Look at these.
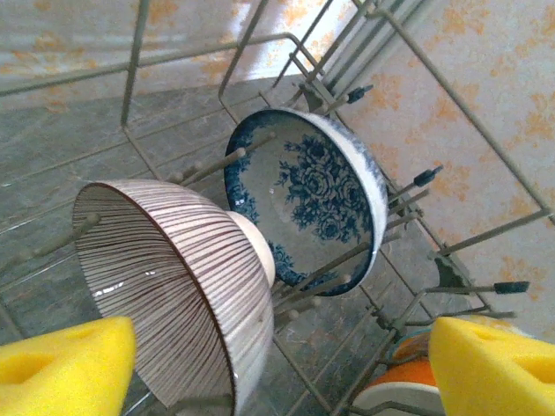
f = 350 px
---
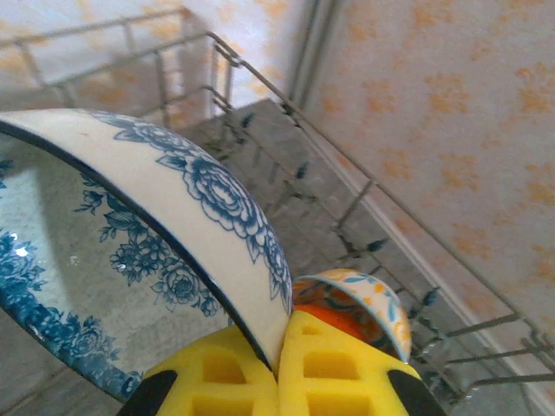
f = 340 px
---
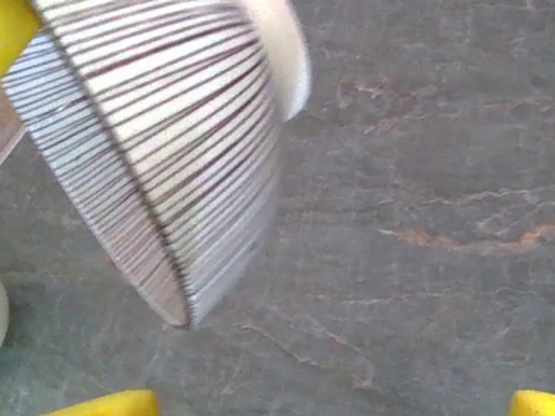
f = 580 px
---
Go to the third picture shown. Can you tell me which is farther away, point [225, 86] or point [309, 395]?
point [309, 395]
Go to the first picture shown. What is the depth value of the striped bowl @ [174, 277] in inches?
7.5
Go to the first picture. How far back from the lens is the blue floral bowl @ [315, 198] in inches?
9.7
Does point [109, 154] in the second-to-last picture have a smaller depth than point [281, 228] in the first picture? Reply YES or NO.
YES
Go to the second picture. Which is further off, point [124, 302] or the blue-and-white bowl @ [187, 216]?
point [124, 302]
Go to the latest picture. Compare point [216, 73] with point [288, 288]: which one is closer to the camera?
point [216, 73]
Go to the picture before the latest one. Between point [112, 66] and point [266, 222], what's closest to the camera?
point [266, 222]
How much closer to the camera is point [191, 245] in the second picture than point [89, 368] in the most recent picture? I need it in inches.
14.7
